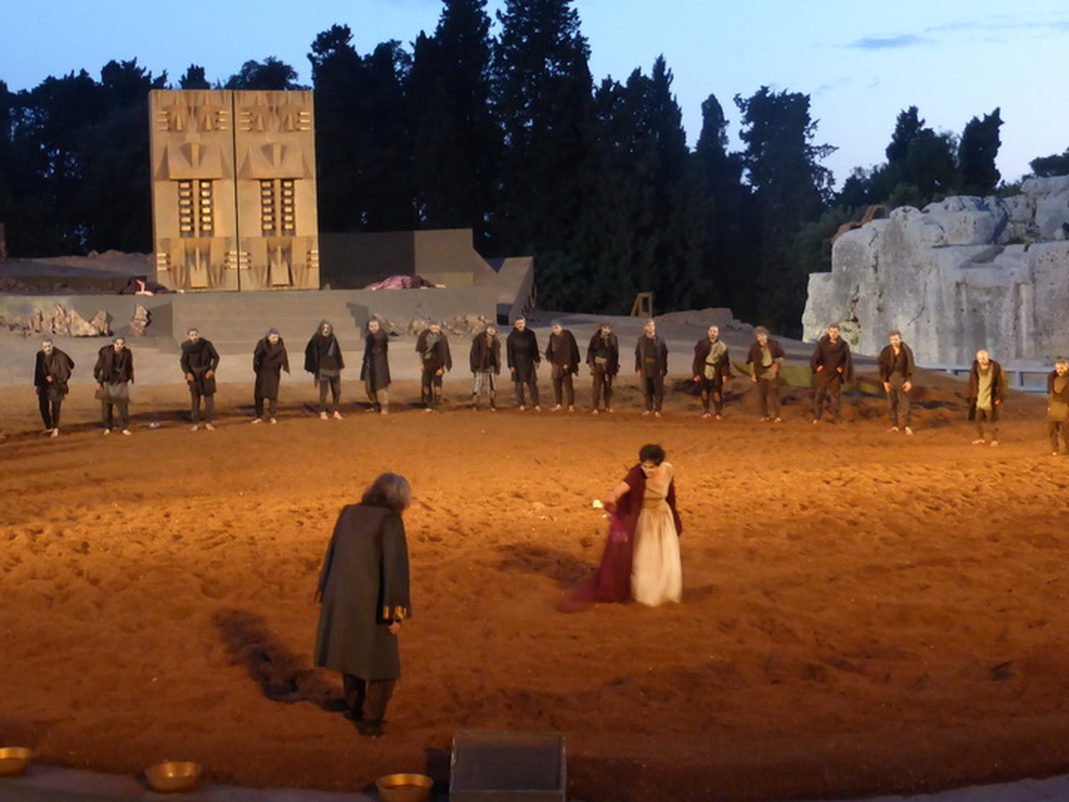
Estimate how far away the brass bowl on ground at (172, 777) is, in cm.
638.3
